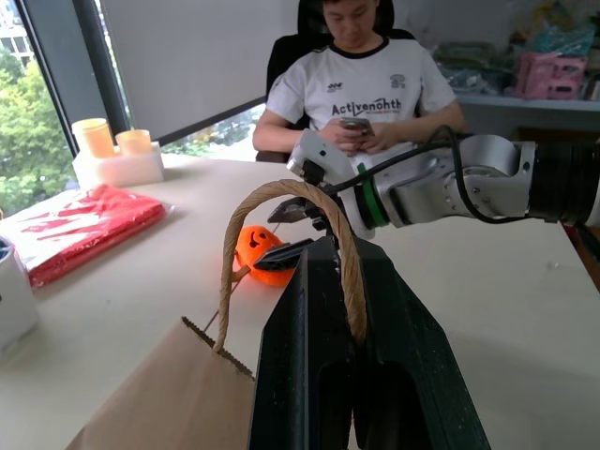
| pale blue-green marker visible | nope |
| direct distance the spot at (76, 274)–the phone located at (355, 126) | 697 millimetres |
